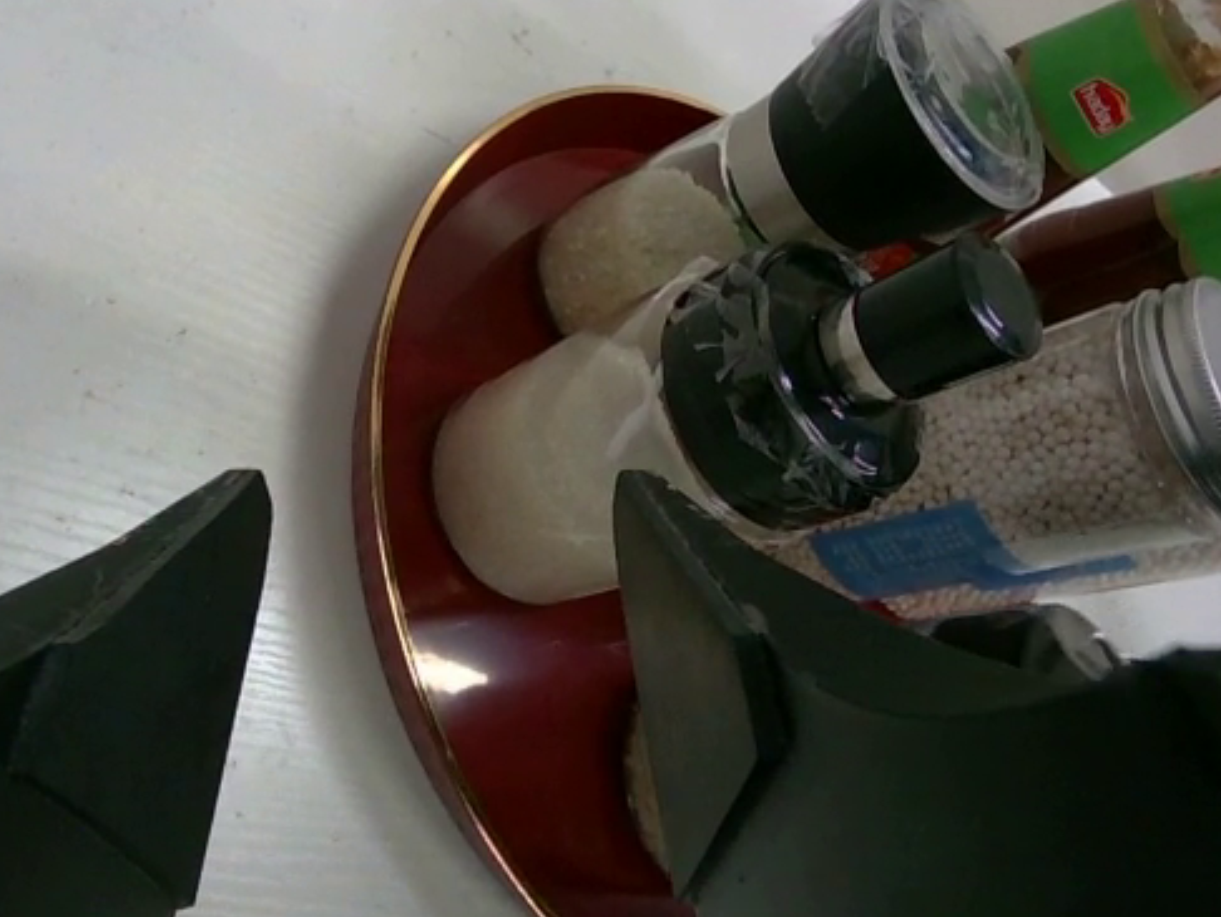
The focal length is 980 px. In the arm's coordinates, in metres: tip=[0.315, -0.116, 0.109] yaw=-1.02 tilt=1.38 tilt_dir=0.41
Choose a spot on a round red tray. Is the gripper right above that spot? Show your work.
Round red tray: pixel (513, 694)
Going straight down, the gripper lands at: (195, 610)
Error right in the picture ≈ 0.088 m
Error up in the picture ≈ -0.011 m
Picture right, in the arm's axes = (cos(yaw), sin(yaw)) = (cos(-1.02), sin(-1.02)) = (0.523, -0.852)
Picture up, in the arm's axes = (-sin(yaw), cos(yaw)) = (0.852, 0.523)
Move = error right * picture right + error up * picture up = 0.088 * (0.523, -0.852) + (-0.011) * (0.852, 0.523) = (0.037, -0.081) m
New position = tip + move = (0.315, -0.116) + (0.037, -0.081) = (0.352, -0.197) m
Length of the move = sqrt(0.037^2 + (-0.081)^2) = 0.089 m
Lined up (within 0.02 m)? 0.089 >= 0.02, so no
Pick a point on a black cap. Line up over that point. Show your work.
Black cap: pixel (953, 317)
Going straight down, the gripper lands at: (195, 610)
Error right in the picture ≈ 0.074 m
Error up in the picture ≈ 0.032 m
Picture right, in the arm's axes = (cos(yaw), sin(yaw)) = (cos(-1.02), sin(-1.02)) = (0.523, -0.852)
Picture up, in the arm's axes = (-sin(yaw), cos(yaw)) = (0.852, 0.523)
Move = error right * picture right + error up * picture up = 0.074 * (0.523, -0.852) + 0.032 * (0.852, 0.523) = (0.066, -0.046) m
New position = tip + move = (0.315, -0.116) + (0.066, -0.046) = (0.381, -0.162) m
Length of the move = sqrt(0.066^2 + (-0.046)^2) = 0.080 m
Lined up before moving (within 0.02 m)? 0.080 >= 0.02, so no
